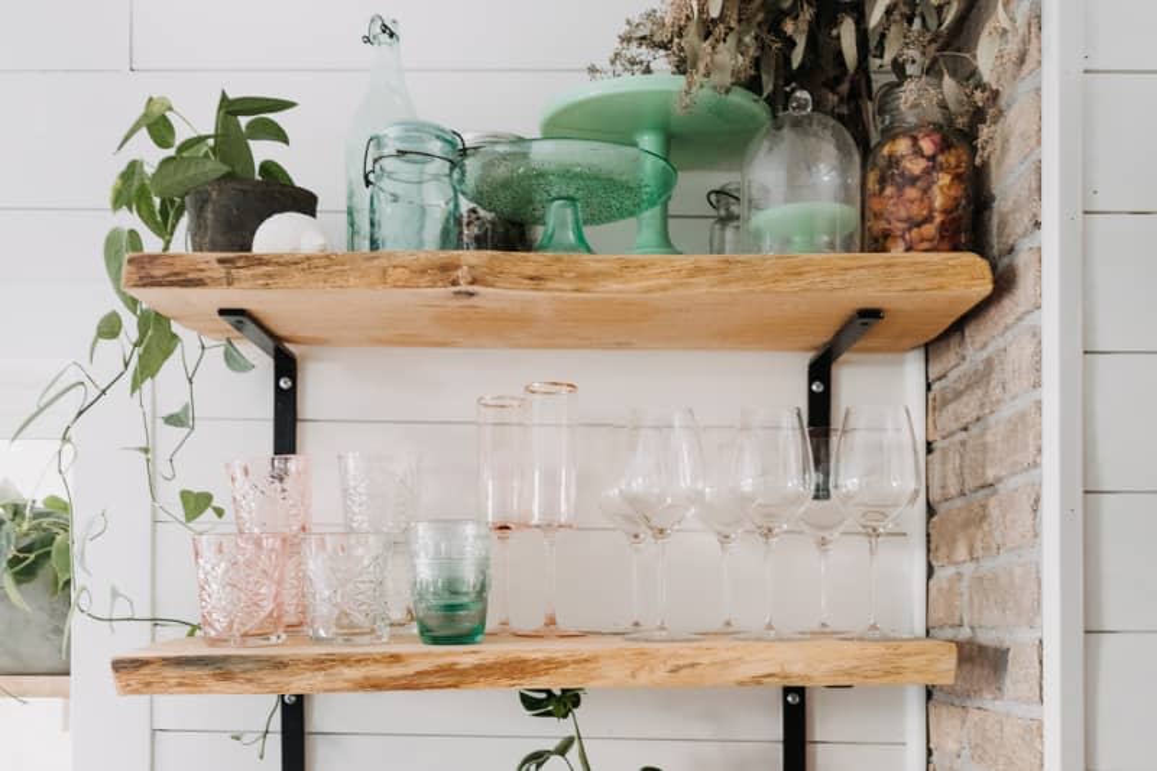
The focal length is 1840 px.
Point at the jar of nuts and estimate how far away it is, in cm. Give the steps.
Location: (917, 175)
Edge pixels: (914, 88), (921, 250)
Size in the image = √((921 - 914)² + (250 - 88)²) = 162 px
True size ≈ 16.2 cm
Distance = focal length × true size / size in the image = 1840 × 16.2 / 162 = 184.0 cm
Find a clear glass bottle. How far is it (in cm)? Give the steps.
Location: (372, 122)
Edge pixels: (352, 249), (392, 20)
Size in the image = √((392 - 352)² + (249 - 20)²) = 232 px
True size ≈ 24.7 cm
Distance = focal length × true size / size in the image = 1840 × 24.7 / 232 = 195.9 cm
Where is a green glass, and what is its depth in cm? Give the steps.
Location: (566, 185)
Edge pixels: (459, 182), (673, 188)
Size in the image = √((673 - 459)² + (188 - 182)²) = 214 px
True size ≈ 21.9 cm
Distance = focal length × true size / size in the image = 1840 × 21.9 / 214 = 188.3 cm
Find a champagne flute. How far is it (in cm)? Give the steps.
Location: (501, 483)
Edge pixels: (501, 397), (504, 631)
Size in the image = √((504 - 501)² + (631 - 397)²) = 234 px
True size ≈ 24.6 cm
Distance = focal length × true size / size in the image = 1840 × 24.6 / 234 = 193.4 cm
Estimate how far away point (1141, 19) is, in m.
1.693
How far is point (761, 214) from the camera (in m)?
1.880
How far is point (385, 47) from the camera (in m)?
1.972
